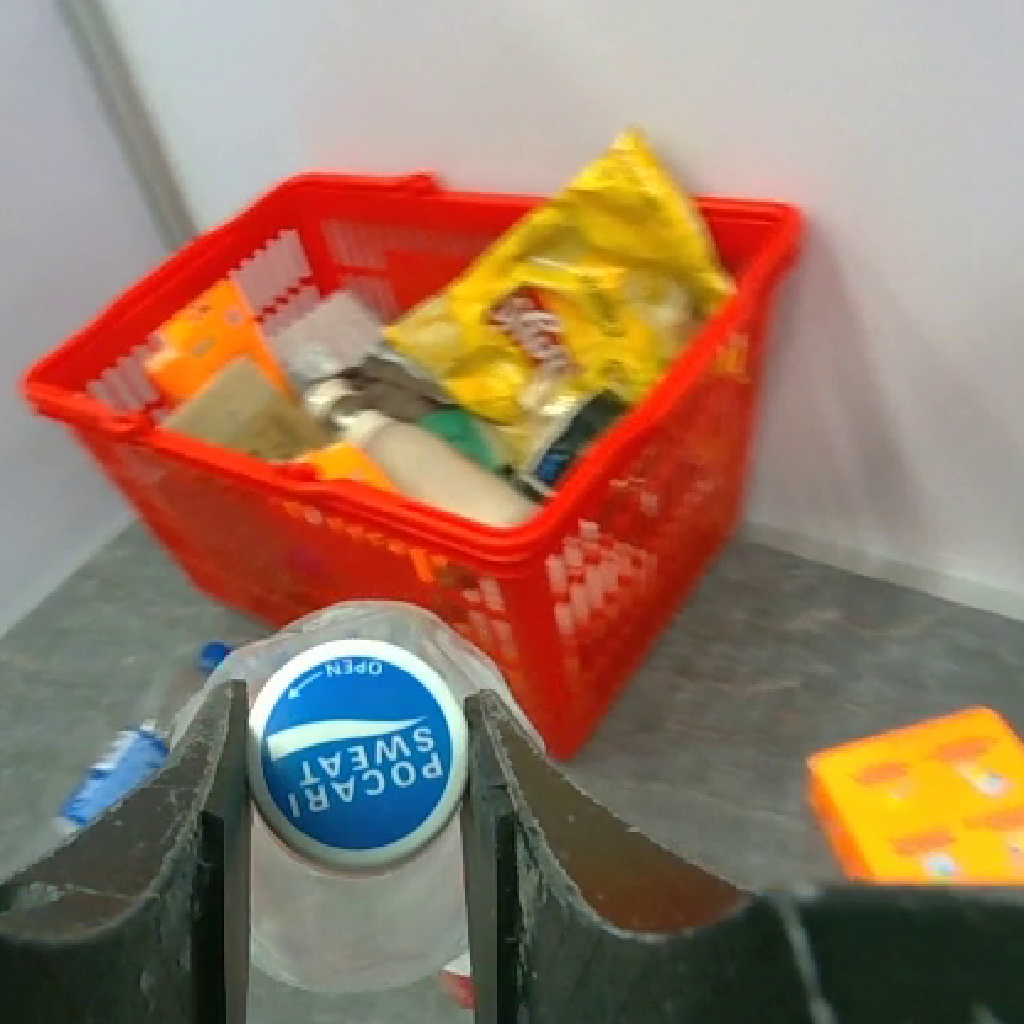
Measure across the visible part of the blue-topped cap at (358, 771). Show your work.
Actual span ≈ 3.0 cm
Endpoints: (358, 641), (358, 867)
Span in pixels = 867 − 641 = 226 px
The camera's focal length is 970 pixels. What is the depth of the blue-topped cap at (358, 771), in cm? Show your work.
Depth = focal length × actual span / span in pixels = 970 × 3.0 / 226 = 12.9 cm
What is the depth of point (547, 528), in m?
0.43
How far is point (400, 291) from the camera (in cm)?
81.2
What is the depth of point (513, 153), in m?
0.67
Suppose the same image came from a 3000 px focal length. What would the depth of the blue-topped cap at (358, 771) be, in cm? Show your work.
Depth = focal length × actual span / span in pixels = 3000 × 3.0 / 226 = 39.8 cm
